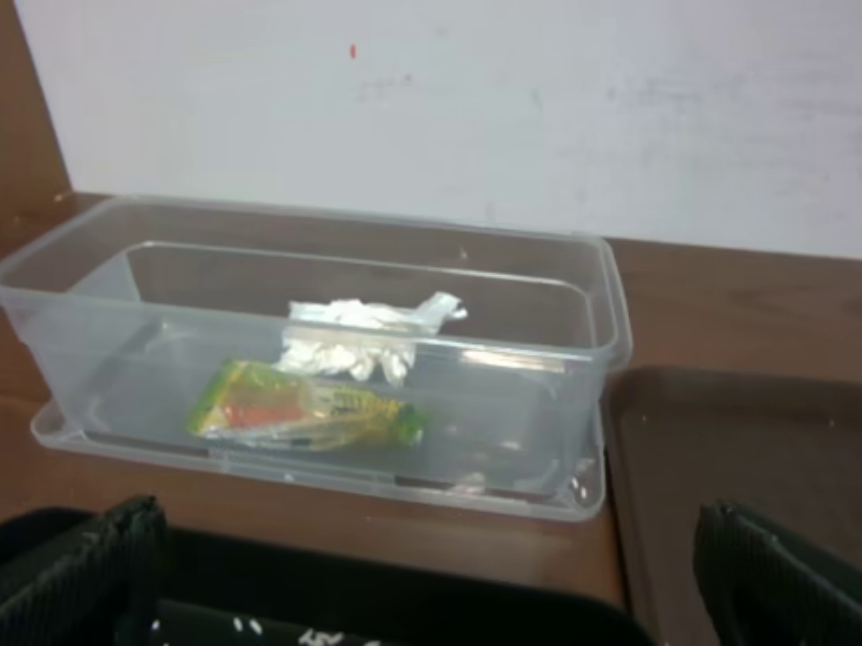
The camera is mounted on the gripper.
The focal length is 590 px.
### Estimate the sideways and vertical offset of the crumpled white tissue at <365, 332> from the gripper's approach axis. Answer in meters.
Left by 0.029 m / down by 0.045 m.

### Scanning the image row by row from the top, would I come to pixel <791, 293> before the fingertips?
Yes.

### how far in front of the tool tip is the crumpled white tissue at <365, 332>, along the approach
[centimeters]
About 16.0 cm.

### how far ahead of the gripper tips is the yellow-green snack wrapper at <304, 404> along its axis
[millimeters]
About 177 mm.

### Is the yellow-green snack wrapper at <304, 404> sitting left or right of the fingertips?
Left.

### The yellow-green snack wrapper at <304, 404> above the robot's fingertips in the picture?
Yes.

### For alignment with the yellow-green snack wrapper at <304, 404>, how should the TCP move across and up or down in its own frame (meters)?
Left by 0.064 m / down by 0.095 m.

